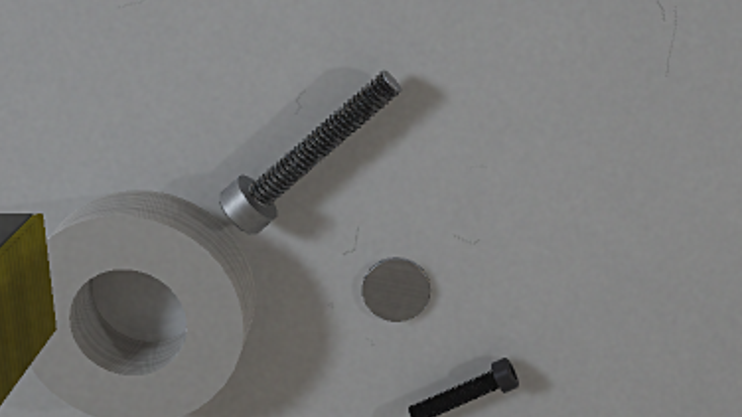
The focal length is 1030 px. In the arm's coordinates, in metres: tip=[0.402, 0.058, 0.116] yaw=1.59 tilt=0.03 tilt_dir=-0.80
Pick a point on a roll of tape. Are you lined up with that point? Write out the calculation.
Roll of tape: pixel (125, 362)
Where the gripper would land: (434, 24)
Error right in the picture ≈ -0.088 m
Error up in the picture ≈ -0.093 m
Picture right, in the arm's axes = (cos(yaw), sin(yaw)) = (cos(1.59), sin(1.59)) = (-0.019, 1.000)
Picture up, in the arm's axes = (-sin(yaw), cos(yaw)) = (-1.000, -0.019)
Move = error right × picture right + error up × picture up = -0.088 × (-0.019, 1.000) + (-0.093) × (-1.000, -0.019) = (0.095, -0.086) m
New position = tip + move = (0.402, 0.058) + (0.095, -0.086) = (0.497, -0.028) m
Length of the move = √(0.095² + (-0.086)²) = 0.128 m
Lined up (within 0.02 m)? 0.128 ≥ 0.02, so no
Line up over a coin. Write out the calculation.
Coin: pixel (395, 289)
Where the gripper would land: (434, 24)
Error right in the picture ≈ -0.012 m
Error up in the picture ≈ -0.077 m
Picture right, in the arm's axes = (cos(yaw), sin(yaw)) = (cos(1.59), sin(1.59)) = (-0.019, 1.000)
Picture up, in the arm's axes = (-sin(yaw), cos(yaw)) = (-1.000, -0.019)
Move = error right × picture right + error up × picture up = -0.012 × (-0.019, 1.000) + (-0.077) × (-1.000, -0.019) = (0.077, -0.011) m
New position = tip + move = (0.402, 0.058) + (0.077, -0.011) = (0.479, 0.047) m
Length of the move = √(0.077² + (-0.011)²) = 0.078 m
Lined up before the move (within 0.02 m)? 0.078 ≥ 0.02, so no
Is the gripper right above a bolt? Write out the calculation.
Bolt: pixel (318, 145)
Where the gripper would land: (434, 24)
Error right in the picture ≈ -0.032 m
Error up in the picture ≈ -0.030 m
Picture right, in the arm's axes = (cos(yaw), sin(yaw)) = (cos(1.59), sin(1.59)) = (-0.019, 1.000)
Picture up, in the arm's axes = (-sin(yaw), cos(yaw)) = (-1.000, -0.019)
Move = error right × picture right + error up × picture up = -0.032 × (-0.019, 1.000) + (-0.030) × (-1.000, -0.019) = (0.031, -0.031) m
New position = tip + move = (0.402, 0.058) + (0.031, -0.031) = (0.433, 0.027) m
Length of the move = √(0.031² + (-0.031)²) = 0.044 m
Lined up (within 0.02 m)? 0.044 ≥ 0.02, so no
